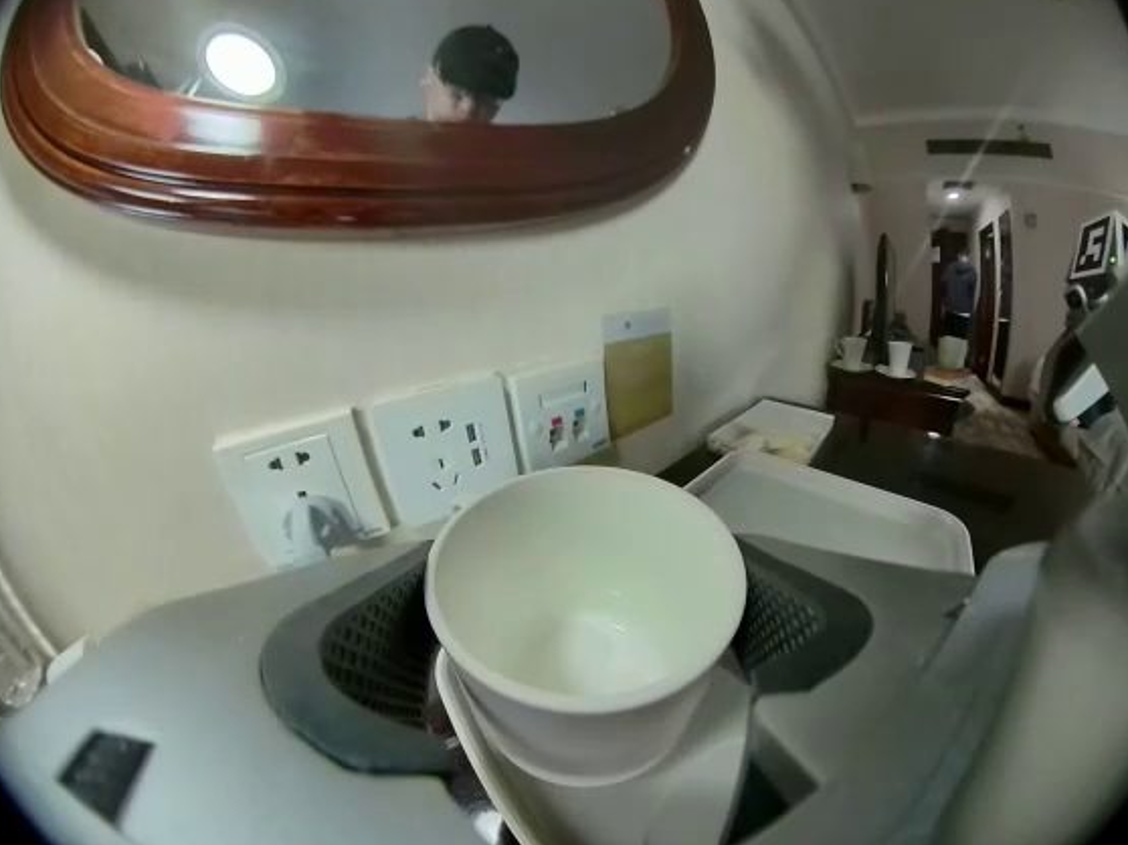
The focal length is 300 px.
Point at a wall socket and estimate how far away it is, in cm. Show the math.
Location: (443, 451)
Edge pixels: (380, 470), (510, 430)
Apparent span = sqrt((510 - 380)^2 + (470 - 430)^2) = 136 px
Physical span: about 9.0 cm
Depth = focal length * physical span / apparent span = 300 * 9.0 / 136 = 19.9 cm
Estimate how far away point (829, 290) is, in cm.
82.5
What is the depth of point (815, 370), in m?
0.766
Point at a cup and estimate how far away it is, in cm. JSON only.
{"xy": [587, 603], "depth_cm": 10.6}
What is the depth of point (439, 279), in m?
0.180
